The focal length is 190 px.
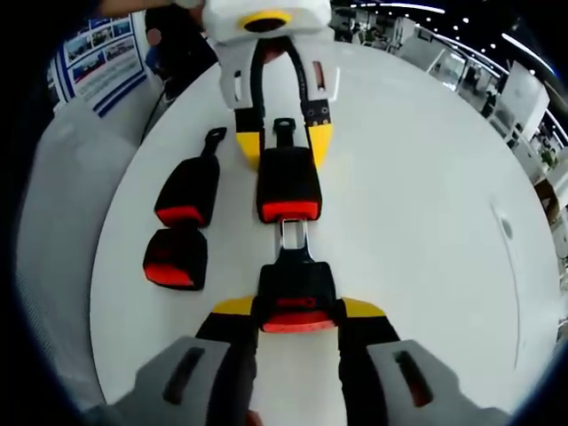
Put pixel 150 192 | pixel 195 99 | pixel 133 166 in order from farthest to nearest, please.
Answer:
pixel 195 99
pixel 133 166
pixel 150 192

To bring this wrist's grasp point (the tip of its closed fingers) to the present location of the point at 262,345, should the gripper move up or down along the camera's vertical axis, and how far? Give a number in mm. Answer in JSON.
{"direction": "down", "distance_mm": 30}

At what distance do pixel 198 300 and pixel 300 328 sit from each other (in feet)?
0.27

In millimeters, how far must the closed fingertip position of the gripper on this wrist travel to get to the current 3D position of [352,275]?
48

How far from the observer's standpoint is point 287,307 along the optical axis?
105mm

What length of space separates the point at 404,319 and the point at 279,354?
0.10 m

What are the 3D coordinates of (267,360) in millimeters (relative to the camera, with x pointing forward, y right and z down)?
(104, -16, 102)

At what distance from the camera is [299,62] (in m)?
0.11

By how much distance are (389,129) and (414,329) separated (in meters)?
0.27

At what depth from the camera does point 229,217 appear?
0.531ft

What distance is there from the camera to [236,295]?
0.13 meters

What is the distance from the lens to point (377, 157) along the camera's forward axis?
0.20m

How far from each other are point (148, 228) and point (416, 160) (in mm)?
335

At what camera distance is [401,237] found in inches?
5.89

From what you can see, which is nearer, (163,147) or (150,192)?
(150,192)

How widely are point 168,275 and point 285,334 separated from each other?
9.5cm

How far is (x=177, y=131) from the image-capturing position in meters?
0.25

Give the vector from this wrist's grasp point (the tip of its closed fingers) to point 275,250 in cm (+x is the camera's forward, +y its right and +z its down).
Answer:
(2.1, -1.6, -3.5)

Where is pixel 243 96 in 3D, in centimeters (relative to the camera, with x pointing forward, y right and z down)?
(12.9, -3.9, -10.0)

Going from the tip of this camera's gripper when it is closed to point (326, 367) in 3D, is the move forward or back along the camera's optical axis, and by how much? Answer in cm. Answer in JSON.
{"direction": "back", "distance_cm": 2.5}

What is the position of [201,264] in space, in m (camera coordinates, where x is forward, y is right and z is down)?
(0.128, -0.067, 0.036)

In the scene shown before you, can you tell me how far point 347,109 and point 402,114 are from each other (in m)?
0.12

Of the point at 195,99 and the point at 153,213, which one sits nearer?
the point at 153,213

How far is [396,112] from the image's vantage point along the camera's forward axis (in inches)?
10.68

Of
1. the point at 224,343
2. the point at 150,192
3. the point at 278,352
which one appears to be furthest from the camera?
the point at 150,192

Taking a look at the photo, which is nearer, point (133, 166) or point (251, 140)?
point (251, 140)

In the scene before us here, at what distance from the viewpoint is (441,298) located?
11.7cm
